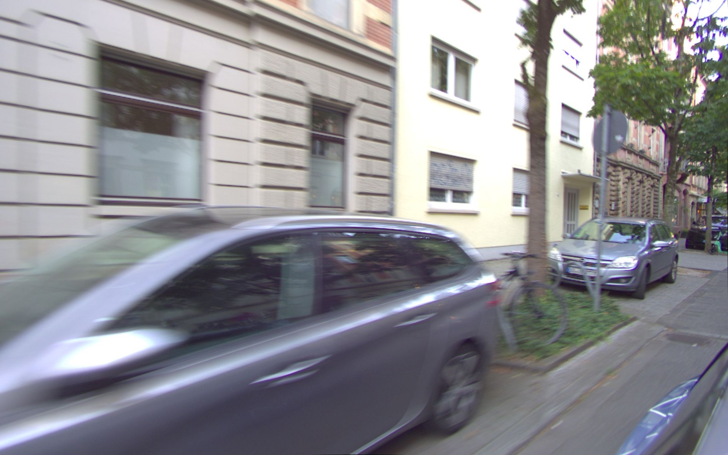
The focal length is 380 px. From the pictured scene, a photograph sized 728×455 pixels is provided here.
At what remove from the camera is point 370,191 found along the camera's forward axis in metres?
7.92

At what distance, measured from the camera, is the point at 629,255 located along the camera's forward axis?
684 centimetres

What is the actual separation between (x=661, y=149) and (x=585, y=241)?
79.3ft

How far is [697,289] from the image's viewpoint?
7832 mm

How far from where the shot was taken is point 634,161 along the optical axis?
797 inches

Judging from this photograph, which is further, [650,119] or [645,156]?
[645,156]

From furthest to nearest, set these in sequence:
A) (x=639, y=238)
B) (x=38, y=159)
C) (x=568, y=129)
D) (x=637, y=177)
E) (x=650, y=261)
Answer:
1. (x=637, y=177)
2. (x=568, y=129)
3. (x=639, y=238)
4. (x=650, y=261)
5. (x=38, y=159)

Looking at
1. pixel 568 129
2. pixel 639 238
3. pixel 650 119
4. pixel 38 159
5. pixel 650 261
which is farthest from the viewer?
pixel 568 129

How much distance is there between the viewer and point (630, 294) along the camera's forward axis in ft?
23.6

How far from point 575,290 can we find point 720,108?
25.2 feet

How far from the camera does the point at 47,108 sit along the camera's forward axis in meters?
4.59

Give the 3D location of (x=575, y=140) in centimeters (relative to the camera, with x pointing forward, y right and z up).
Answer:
(1518, 871, 320)

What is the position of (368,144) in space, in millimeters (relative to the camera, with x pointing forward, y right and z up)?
(7829, 201, 1583)

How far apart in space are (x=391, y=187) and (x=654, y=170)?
22.7 meters

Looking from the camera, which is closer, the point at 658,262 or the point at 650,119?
the point at 658,262

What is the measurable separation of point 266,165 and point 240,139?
22.8 inches

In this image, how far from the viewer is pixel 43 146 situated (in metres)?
4.57

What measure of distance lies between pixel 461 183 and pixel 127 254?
9.60 meters

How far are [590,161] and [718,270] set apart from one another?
7.03 m

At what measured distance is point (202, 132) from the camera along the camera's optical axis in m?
6.03

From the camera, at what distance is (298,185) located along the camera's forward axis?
22.2 feet

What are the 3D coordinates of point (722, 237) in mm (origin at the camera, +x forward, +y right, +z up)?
(16682, 16108, -613)

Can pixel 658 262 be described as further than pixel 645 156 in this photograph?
No
